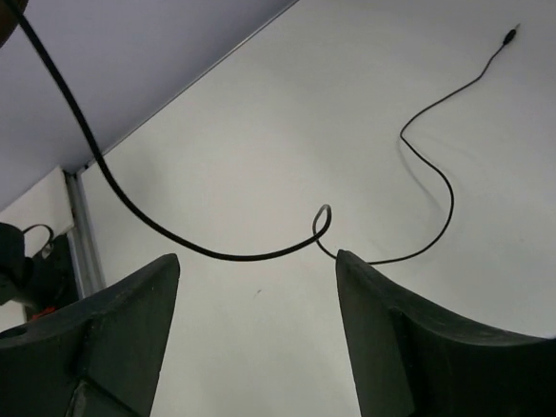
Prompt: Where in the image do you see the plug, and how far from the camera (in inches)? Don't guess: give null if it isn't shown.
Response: [510, 35], 17.7 inches

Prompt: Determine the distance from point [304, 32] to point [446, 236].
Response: about 16.9 inches

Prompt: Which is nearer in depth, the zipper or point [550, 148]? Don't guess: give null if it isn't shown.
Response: null

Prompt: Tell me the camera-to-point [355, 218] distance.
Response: about 16.4 inches

